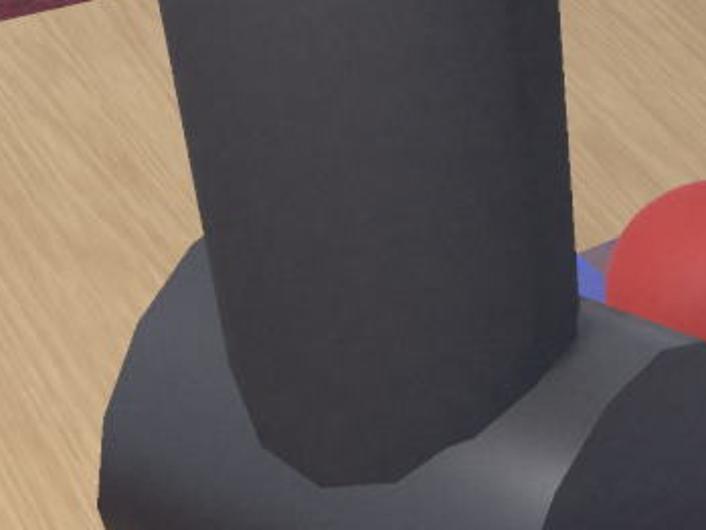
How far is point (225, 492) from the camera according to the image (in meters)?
0.45

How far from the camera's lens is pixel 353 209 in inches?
15.54

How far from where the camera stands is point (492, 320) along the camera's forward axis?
0.42 metres

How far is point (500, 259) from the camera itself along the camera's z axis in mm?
410

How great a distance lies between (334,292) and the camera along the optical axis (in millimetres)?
408
